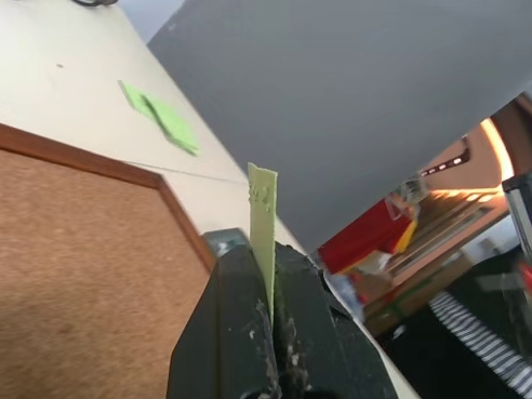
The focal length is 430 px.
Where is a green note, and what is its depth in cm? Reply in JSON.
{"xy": [175, 129], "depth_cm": 50.9}
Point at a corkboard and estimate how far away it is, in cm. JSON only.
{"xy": [39, 286], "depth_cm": 17.0}
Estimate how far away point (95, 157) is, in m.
0.28
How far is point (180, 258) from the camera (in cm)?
28.5
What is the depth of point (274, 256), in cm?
7.5
